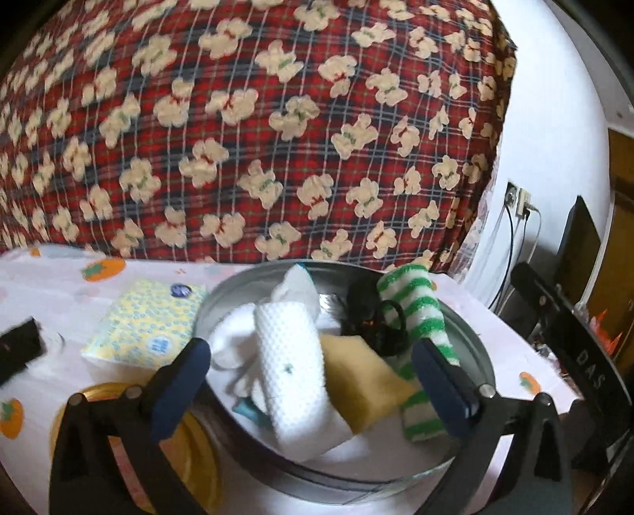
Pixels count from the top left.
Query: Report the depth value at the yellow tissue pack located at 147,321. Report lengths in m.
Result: 0.16 m
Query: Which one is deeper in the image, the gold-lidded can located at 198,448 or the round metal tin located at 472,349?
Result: The round metal tin
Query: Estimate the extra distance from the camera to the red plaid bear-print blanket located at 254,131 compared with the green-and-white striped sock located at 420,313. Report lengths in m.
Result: 0.09 m
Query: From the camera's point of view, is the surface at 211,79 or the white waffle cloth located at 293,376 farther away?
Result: The surface at 211,79
